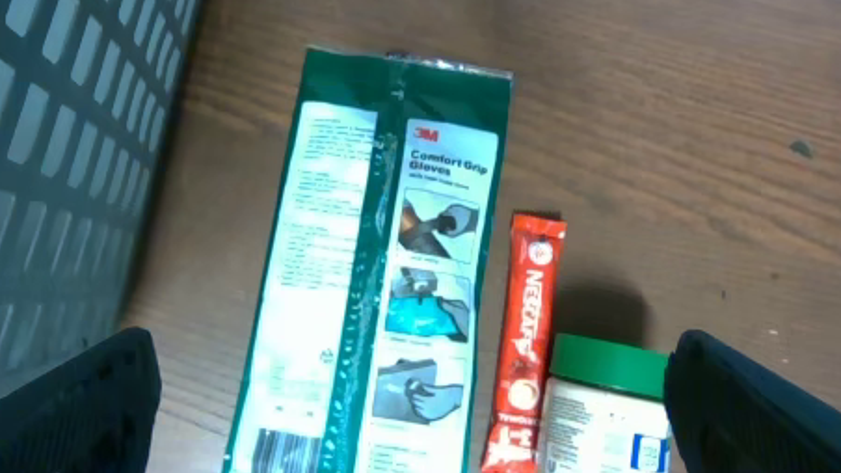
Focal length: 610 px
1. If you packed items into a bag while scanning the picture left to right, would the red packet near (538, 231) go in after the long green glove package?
yes
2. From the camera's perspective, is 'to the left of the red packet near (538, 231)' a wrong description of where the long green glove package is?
no
